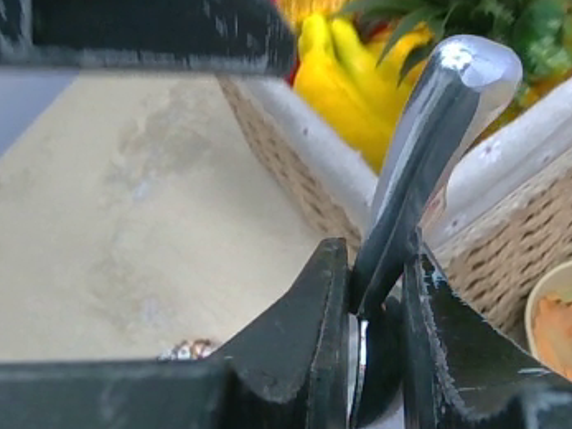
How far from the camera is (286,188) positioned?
49.5 centimetres

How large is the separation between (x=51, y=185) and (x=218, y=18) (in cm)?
45.2

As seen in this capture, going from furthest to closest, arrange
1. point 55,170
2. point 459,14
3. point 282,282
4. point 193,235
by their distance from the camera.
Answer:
point 55,170, point 193,235, point 282,282, point 459,14

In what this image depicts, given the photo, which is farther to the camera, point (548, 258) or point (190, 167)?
point (190, 167)

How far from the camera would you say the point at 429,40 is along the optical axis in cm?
29.7

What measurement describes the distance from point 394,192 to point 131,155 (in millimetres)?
473

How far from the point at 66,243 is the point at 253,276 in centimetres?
16.2

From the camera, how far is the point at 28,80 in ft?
2.09

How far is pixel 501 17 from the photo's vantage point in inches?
10.38

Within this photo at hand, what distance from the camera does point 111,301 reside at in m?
0.49

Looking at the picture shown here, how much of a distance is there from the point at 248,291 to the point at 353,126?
0.17 m

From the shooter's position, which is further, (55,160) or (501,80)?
(55,160)

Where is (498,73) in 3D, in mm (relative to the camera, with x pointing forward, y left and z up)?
(97, -33, 22)

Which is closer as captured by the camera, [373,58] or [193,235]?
[373,58]

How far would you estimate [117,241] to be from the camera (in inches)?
20.41

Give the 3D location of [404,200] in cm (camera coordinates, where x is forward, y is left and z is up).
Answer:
(11.5, -2.1, 0.3)

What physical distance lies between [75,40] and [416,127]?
7.1 cm

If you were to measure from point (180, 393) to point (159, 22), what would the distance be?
124mm

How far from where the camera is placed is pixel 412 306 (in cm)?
11.2

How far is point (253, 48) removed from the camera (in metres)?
0.17

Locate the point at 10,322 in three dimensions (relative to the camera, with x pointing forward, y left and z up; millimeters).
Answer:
(509, 198, -78)

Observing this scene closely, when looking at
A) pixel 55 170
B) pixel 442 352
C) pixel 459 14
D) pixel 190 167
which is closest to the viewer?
pixel 442 352

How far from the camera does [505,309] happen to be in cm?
35.7
